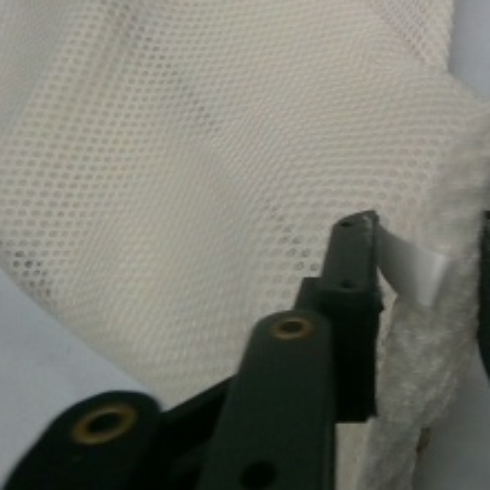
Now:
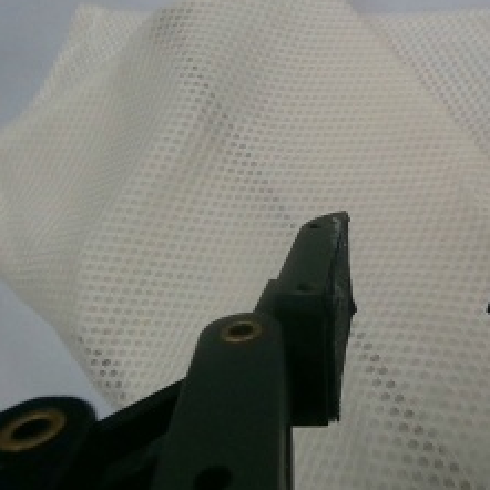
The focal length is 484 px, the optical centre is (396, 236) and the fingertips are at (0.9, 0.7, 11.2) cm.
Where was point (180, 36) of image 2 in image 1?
out of view
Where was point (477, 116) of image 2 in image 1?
out of view
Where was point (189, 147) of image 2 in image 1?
[98, 50]
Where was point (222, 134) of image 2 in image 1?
[133, 36]
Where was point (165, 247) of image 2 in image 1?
[81, 150]
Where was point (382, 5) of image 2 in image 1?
out of view
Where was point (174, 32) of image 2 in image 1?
out of view
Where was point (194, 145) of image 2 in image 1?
[103, 47]
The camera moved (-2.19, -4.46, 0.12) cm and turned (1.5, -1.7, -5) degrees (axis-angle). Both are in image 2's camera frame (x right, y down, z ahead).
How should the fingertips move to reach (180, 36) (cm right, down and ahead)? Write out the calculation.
In image 1: out of view, so can't triangulate
Depth by eye ≈ 24.4 cm
Right of the camera ≈ -11.0 cm
Down from the camera ≈ -10.2 cm
From the fingertips = (right, down, depth) − fingertips = (-11.0, -10.2, 24.4) − (0.9, 0.7, 11.2) = (-11.9, -10.9, 13.2) cm
Would closing now pinch that exact spot? no
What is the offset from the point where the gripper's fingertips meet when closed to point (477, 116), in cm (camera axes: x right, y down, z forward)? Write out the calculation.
In image 1: out of view, so can't triangulate
Depth by eye ≈ 21.9 cm
Right of the camera = (x − centre x) × depth / focal length = (477 − 396) × 21.9 / 484 = 3.7 cm
Down from the camera = (y − centre y) × depth / focal length = (116 − 236) × 21.9 / 484 = -5.4 cm
From the fingertips = (right, down, depth) − fingertips = (3.7, -5.4, 21.9) − (0.9, 0.7, 11.2) = (2.8, -6.1, 10.7) cm
Would closing now pinch that exact spot? no
